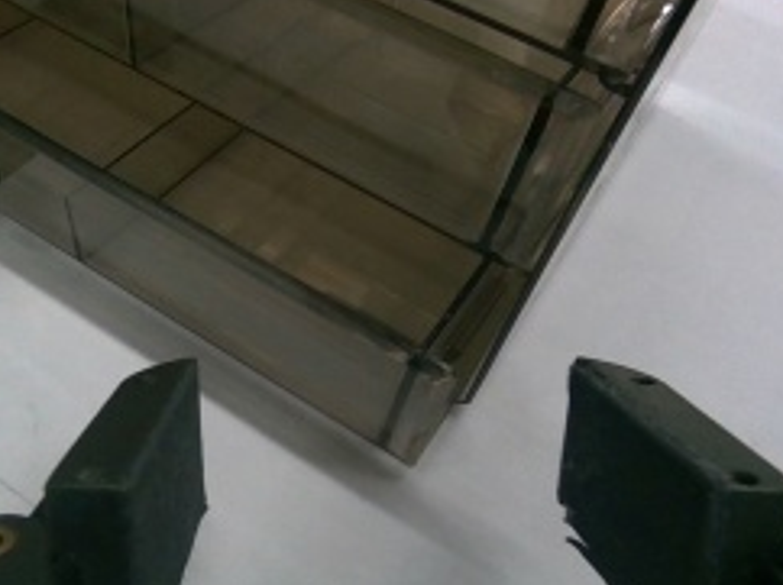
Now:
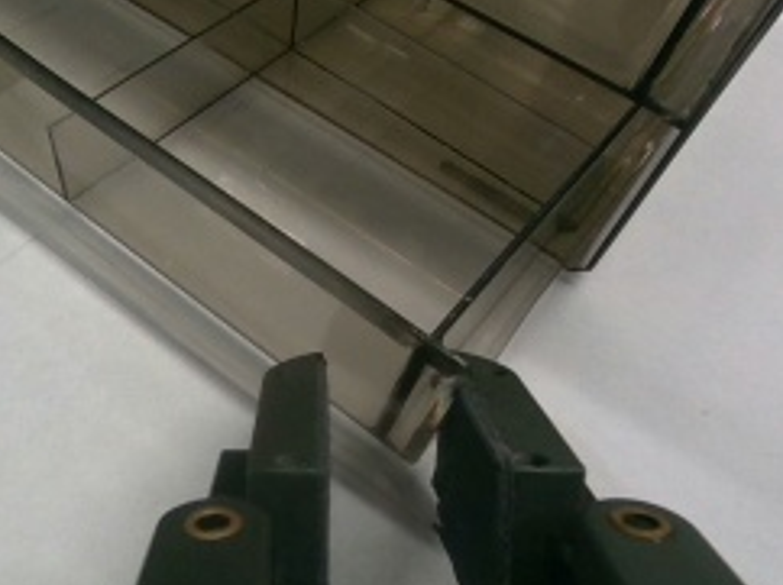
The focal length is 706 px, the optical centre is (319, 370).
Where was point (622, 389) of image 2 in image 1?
[504, 531]
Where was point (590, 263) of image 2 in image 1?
[470, 396]
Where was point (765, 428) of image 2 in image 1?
hidden
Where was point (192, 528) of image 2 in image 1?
on the gripper
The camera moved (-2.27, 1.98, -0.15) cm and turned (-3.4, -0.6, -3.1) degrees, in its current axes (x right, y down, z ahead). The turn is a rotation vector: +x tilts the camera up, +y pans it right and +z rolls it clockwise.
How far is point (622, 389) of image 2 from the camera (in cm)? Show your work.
Same point in image 1: (504, 531)
Lens distortion: small
With the camera's turn undone = (504, 531) rotated by (3.4, 0.6, 3.1) degrees = (502, 498)
Parallax in x = 502 - 622 = -120 px
Pixels from centre = 502 - 319 = 183 px
Depth = (focal length * move right - pixels from centre * move ahead) / parallax = (706 * (-2.27) - 183 * (-0.15)) / (-120) = (-1602.62 - (-27.45)) / (-120) = -1575.17 / (-120) = 13.1 cm
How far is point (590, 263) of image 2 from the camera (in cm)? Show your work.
Same point in image 1: (470, 396)
Lens distortion: small
With the camera's turn undone = (470, 396) rotated by (3.4, 0.6, 3.1) degrees = (477, 362)
Parallax in x = 477 - 590 = -113 px
Pixels from centre = 477 - 319 = 158 px
Depth = (focal length * move right - pixels from centre * move ahead) / parallax = (706 * (-2.27) - 158 * (-0.15)) / (-113) = (-1602.62 - (-23.7)) / (-113) = -1578.92 / (-113) = 14.0 cm
